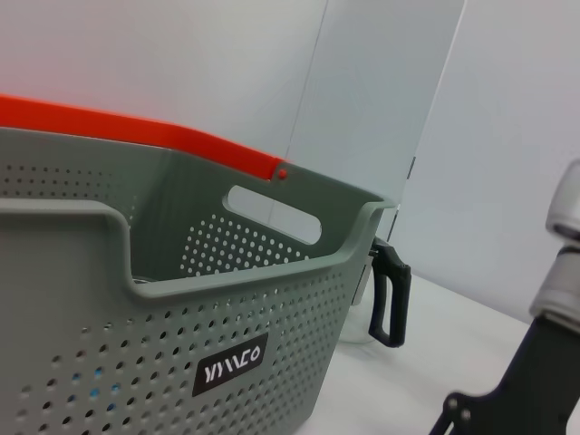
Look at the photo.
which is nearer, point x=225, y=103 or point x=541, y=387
Point x=541, y=387
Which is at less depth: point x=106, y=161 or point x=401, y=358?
Point x=106, y=161
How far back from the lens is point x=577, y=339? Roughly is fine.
0.33 metres
